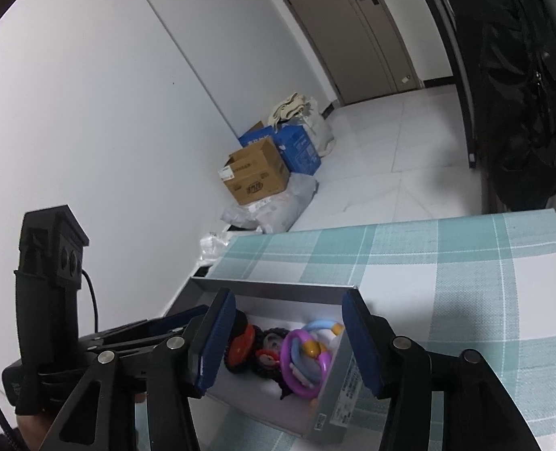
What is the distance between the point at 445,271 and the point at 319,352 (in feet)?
0.41

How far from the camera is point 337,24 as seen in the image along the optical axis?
1.62m

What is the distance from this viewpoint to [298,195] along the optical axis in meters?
1.12

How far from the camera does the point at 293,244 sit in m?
0.31

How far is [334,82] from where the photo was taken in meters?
2.07

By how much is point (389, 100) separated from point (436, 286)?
2137 mm

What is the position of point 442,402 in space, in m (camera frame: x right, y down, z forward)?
(0.102, 0.112, 0.101)

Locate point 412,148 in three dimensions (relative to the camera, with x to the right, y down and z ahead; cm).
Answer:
(67.4, -39.3, 108.3)

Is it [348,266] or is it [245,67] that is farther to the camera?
[245,67]

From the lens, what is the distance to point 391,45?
1.54 metres

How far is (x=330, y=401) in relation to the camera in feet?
0.35

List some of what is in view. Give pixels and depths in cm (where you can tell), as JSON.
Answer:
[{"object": "badge", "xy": [239, 346], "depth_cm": 19.0}, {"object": "purple ring toy", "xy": [303, 360]}]

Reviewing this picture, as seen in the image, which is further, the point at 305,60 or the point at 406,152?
the point at 305,60

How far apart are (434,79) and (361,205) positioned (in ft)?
5.43

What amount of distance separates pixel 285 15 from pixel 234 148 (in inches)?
62.87

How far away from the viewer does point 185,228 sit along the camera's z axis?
1.06 metres

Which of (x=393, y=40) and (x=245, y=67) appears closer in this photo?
(x=245, y=67)

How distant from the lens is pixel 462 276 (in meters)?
0.16
